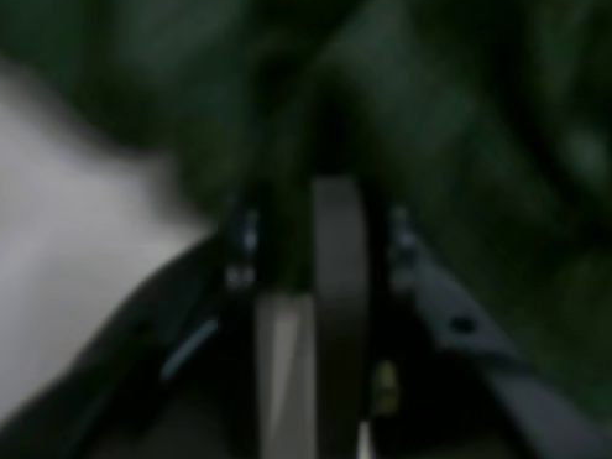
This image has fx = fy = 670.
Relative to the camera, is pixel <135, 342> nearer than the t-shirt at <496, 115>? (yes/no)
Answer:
Yes
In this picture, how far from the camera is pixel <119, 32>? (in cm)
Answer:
14.3 cm
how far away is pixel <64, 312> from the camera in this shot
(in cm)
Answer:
14.7 cm
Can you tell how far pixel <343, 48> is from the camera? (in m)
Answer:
0.136 m
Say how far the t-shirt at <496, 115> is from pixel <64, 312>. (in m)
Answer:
0.101 m
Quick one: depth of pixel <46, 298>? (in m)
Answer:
0.147 m
